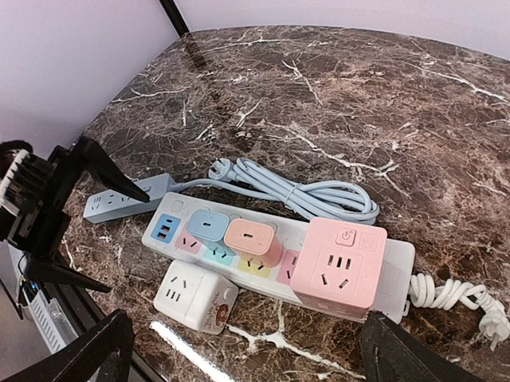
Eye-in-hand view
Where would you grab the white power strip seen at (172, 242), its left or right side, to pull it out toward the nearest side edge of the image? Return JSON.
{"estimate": "left"}
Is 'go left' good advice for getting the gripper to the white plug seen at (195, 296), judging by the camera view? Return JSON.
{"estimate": "yes"}
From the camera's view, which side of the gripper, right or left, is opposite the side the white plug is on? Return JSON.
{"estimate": "right"}
